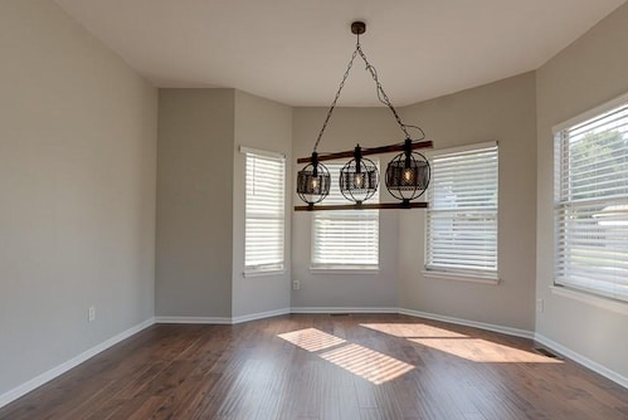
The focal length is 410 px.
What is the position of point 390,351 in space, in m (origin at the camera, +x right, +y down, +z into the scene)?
(0.71, 1.31, 3.75)

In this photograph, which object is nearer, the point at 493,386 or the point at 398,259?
the point at 493,386

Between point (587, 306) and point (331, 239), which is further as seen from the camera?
point (331, 239)

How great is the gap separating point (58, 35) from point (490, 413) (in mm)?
4052

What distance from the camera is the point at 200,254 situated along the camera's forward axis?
4811mm

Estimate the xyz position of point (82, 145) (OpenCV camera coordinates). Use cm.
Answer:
(-194, -54, 353)

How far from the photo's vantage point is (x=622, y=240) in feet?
9.99

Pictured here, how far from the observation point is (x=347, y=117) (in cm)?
551

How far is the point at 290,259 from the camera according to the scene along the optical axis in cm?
544

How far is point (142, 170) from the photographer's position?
460cm

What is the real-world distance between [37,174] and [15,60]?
0.74 meters

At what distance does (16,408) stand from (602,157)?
4.56 m

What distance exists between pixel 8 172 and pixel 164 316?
8.57 ft

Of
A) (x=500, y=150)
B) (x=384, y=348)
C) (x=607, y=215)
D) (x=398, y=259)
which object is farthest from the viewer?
(x=398, y=259)

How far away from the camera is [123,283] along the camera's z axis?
4.17 meters

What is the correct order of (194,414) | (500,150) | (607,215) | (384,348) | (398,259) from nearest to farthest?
(194,414), (607,215), (384,348), (500,150), (398,259)

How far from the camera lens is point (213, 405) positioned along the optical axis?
2615 millimetres

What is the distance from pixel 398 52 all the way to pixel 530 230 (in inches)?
88.9

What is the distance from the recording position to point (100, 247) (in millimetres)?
3756

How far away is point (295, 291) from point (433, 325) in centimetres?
182

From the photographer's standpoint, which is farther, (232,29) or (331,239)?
(331,239)

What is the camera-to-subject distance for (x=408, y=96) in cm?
510

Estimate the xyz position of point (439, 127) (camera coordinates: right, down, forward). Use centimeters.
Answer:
(155, -101, 508)
